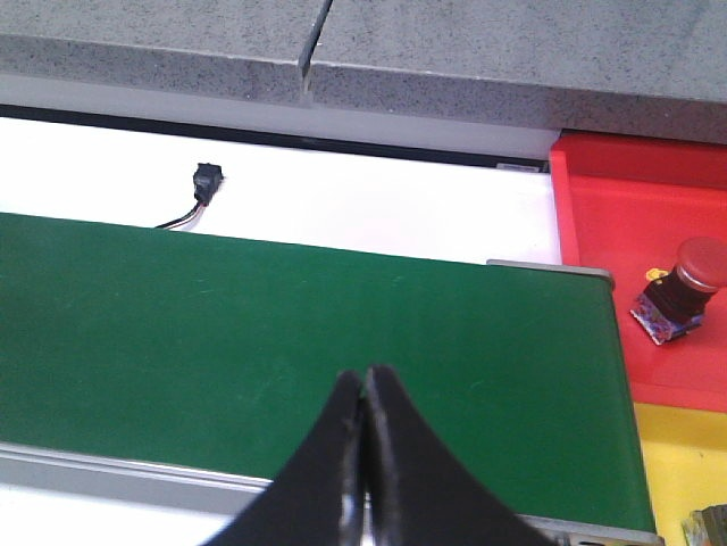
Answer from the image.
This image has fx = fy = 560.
**Question:** Determine the displacement, expressed in the gripper frame, that brings the fingertips to the yellow tray seen at (683, 440).
A) 19.5 centimeters left / 15.6 centimeters down / 19.1 centimeters forward B) 19.5 centimeters left / 15.6 centimeters up / 19.1 centimeters forward C) 19.5 centimeters right / 15.6 centimeters up / 19.1 centimeters forward D) 19.5 centimeters right / 15.6 centimeters down / 19.1 centimeters forward
**Answer:** D

**Question:** Report the distance the red button seen at (702, 255) lies ahead of the fingertips along the gripper's heading.
A) 107.8 centimeters B) 23.4 centimeters C) 50.2 centimeters
**Answer:** B

**Question:** Operator check: the red button seen at (702, 255) left or right of TCP?
A) right B) left
**Answer:** A

